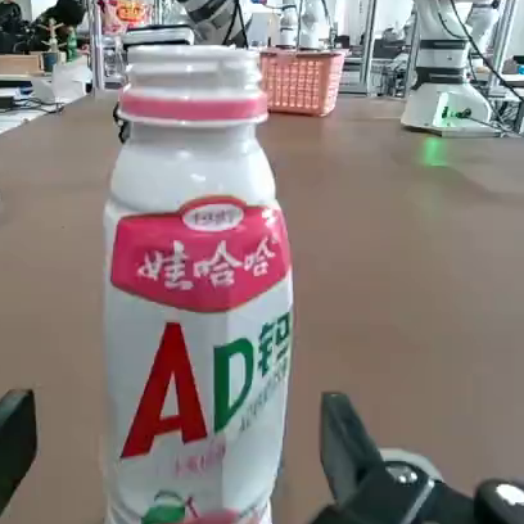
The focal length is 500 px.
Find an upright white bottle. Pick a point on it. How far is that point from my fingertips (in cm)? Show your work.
Where the fingertips would meet: pixel (181, 398), depth ~ 15.6 cm
Upright white bottle: pixel (199, 308), depth ~ 13.1 cm
Ahead = object depth - fingertip depth = 13.1 - 15.6 = -2.5 cm
Right of the fingertips ~ 0.6 cm
Down from the fingertips ~ -3.2 cm
Straight-line distance = sqrt(ahead**2 + right**2 + down**2) = sqrt((-2.5)**2 + 0.6**2 + (-3.2)**2) = 4.1 cm
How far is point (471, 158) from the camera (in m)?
0.932
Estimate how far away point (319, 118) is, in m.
1.341
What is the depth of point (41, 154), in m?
0.877
